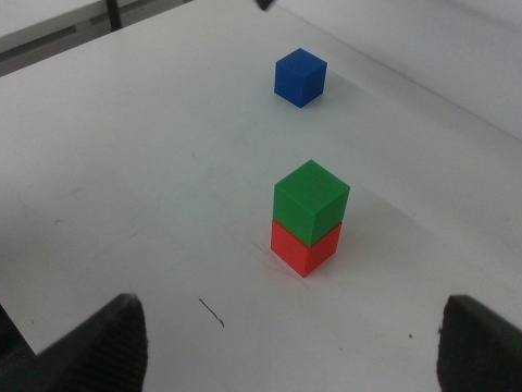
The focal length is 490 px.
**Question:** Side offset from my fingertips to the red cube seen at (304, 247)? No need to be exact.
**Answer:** right 1 in

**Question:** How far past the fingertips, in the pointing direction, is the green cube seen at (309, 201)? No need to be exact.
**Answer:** 12 in

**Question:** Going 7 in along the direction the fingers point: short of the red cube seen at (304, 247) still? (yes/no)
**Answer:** yes

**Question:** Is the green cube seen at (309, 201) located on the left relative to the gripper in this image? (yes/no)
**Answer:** no

